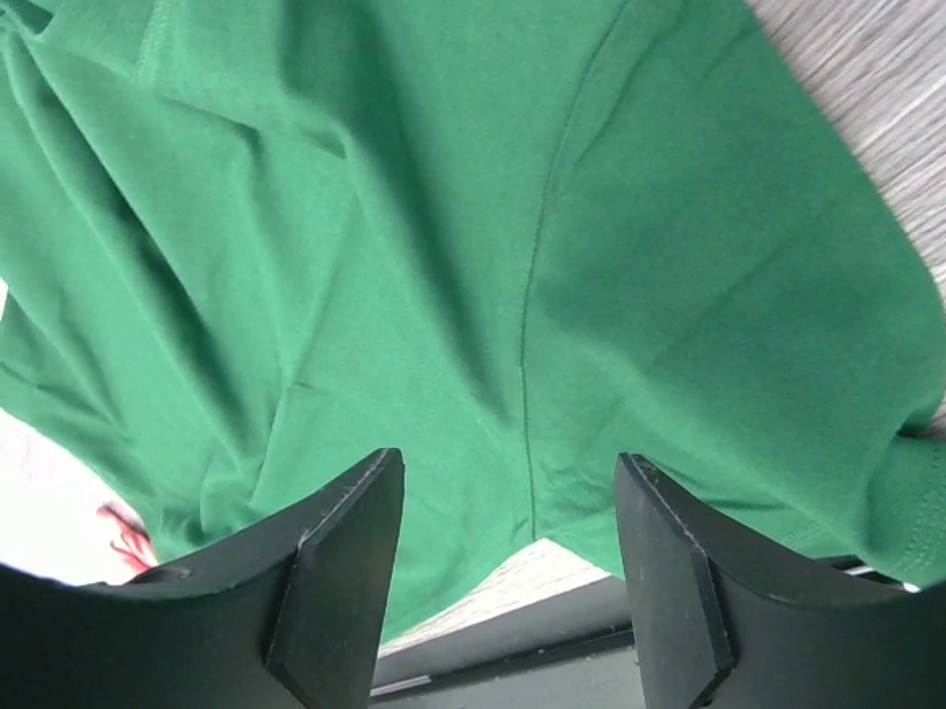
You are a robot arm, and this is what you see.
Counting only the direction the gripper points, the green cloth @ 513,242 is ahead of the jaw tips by 9 centimeters.
